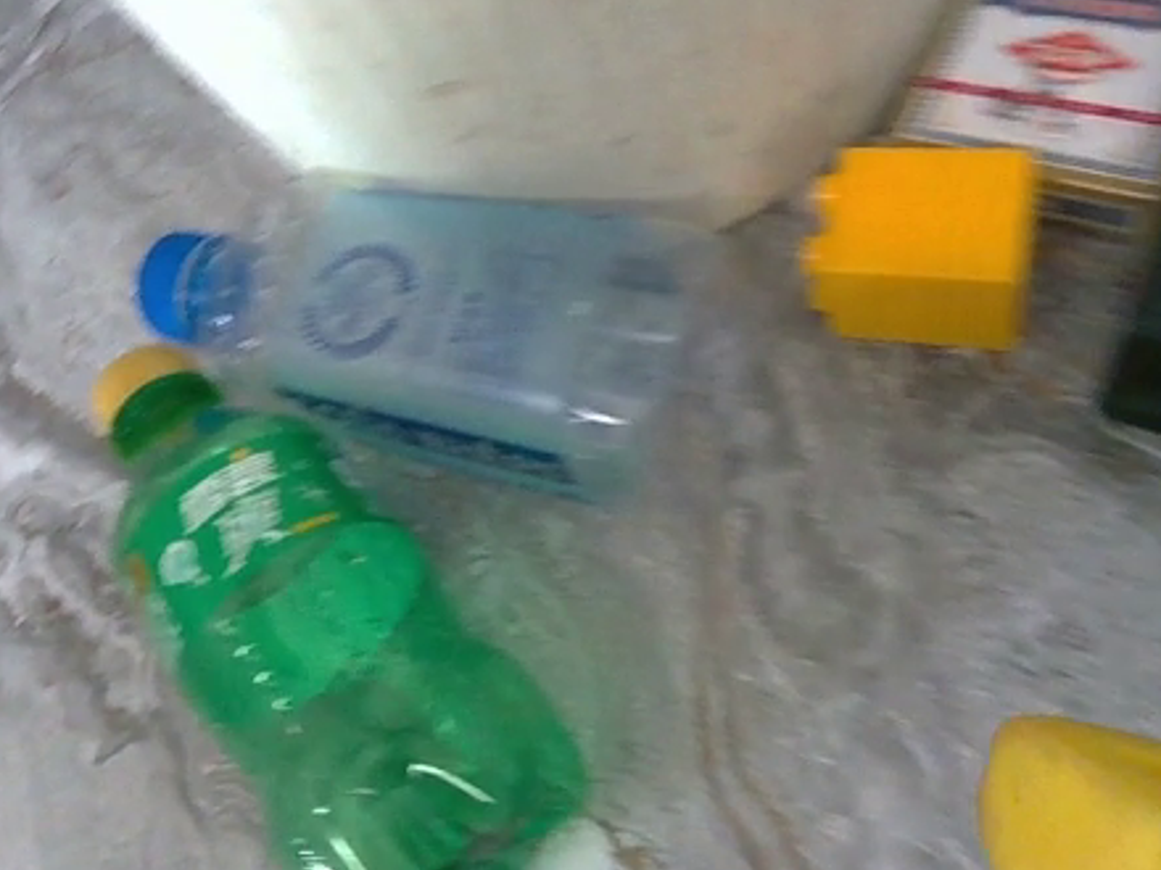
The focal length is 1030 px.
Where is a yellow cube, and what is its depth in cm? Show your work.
Pixel: (922, 251)
Edges: (910, 342), (926, 148)
Size in pixels = sqrt((926 - 910)^2 + (342 - 148)^2) = 195 px
Actual size ≈ 4.3 cm
Distance from the camera = focal length * actual size / size in pixels = 1030 * 4.3 / 195 = 22.7 cm
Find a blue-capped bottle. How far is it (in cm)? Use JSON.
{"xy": [500, 338], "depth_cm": 21.1}
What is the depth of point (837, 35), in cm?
22.0
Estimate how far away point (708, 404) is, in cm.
24.9
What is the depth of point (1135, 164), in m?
0.21
